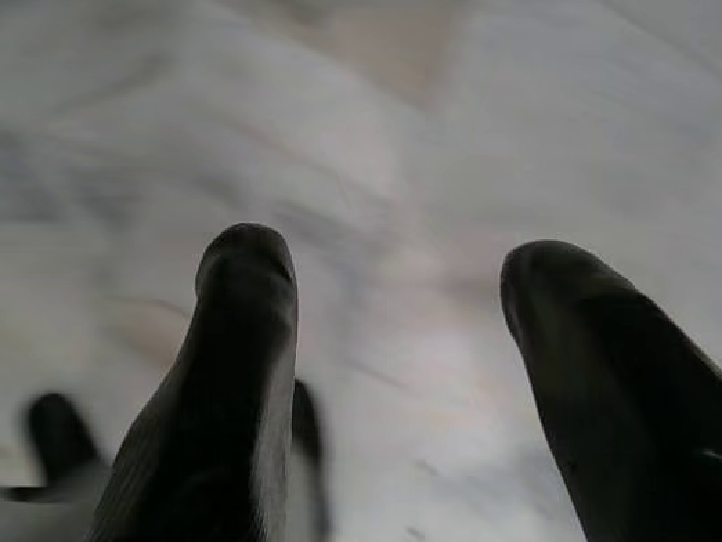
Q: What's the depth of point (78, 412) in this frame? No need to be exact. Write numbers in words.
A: sixty-three centimetres
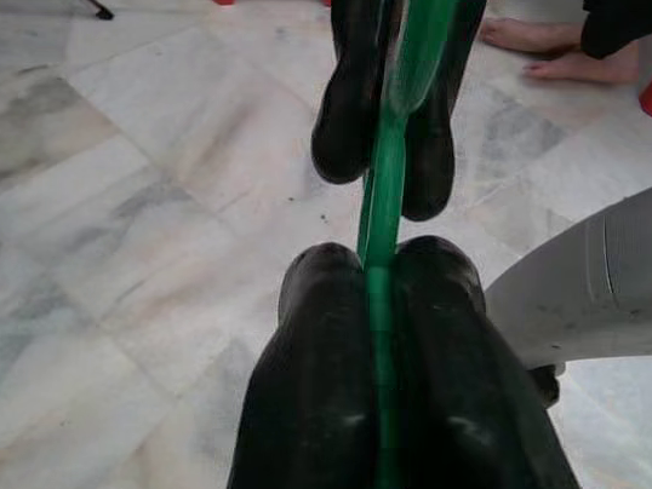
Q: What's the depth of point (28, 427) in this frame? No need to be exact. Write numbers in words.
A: seventy-eight centimetres
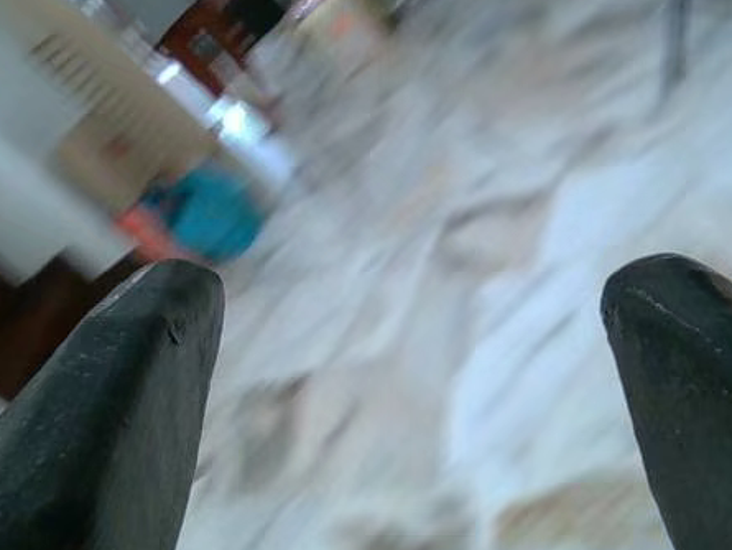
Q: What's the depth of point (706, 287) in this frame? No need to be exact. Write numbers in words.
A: nine centimetres
